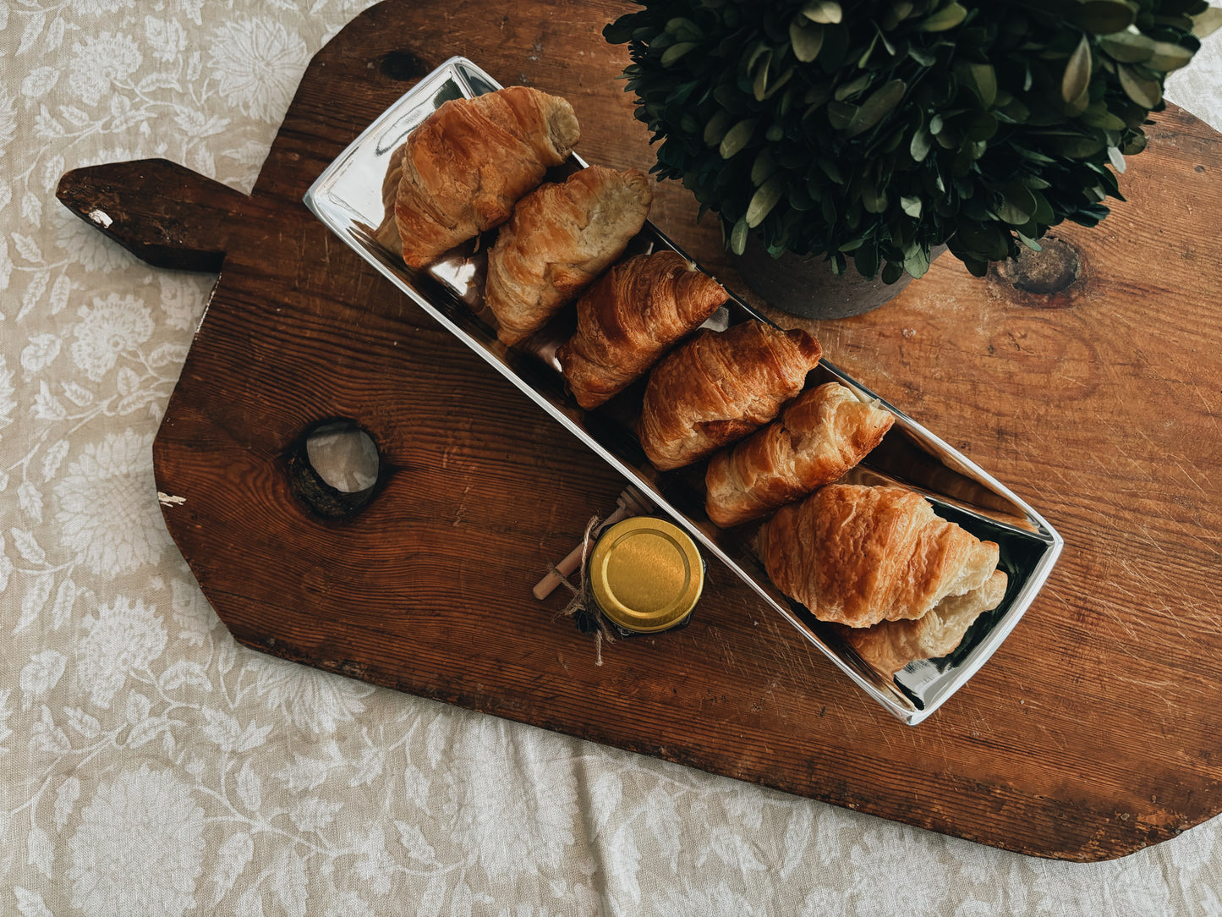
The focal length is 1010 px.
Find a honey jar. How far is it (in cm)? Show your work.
Pixel: (645, 575)
Edge pixels: (627, 518), (662, 630)
Span in pixels = √((662 - 627)² + (630 - 518)²) = 117 px
Real span ≈ 5.3 cm
Depth = focal length · real span / span in pixels = 1010 · 5.3 / 117 = 45.8 cm
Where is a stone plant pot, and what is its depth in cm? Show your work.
Pixel: (814, 282)
Edge pixels: (731, 263), (897, 295)
Span in pixels = √((897 - 731)² + (295 - 263)²) = 169 px
Real span ≈ 7.9 cm
Depth = focal length · real span / span in pixels = 1010 · 7.9 / 169 = 47.2 cm
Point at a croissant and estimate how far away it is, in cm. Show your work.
Pixel: (870, 555)
Edge pixels: (758, 546), (994, 565)
Span in pixels = √((994 - 758)² + (565 - 546)²) = 237 px
Real span ≈ 9.7 cm
Depth = focal length · real span / span in pixels = 1010 · 9.7 / 237 = 41.3 cm
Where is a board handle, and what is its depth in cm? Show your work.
Pixel: (156, 211)
Edge pixels: (60, 183), (231, 230)
Span in pixels = √((231 - 60)² + (230 - 183)²) = 177 px
Real span ≈ 9.2 cm
Depth = focal length · real span / span in pixels = 1010 · 9.2 / 177 = 52.5 cm
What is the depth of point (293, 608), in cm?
49.9
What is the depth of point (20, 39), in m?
0.595
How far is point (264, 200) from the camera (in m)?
0.524
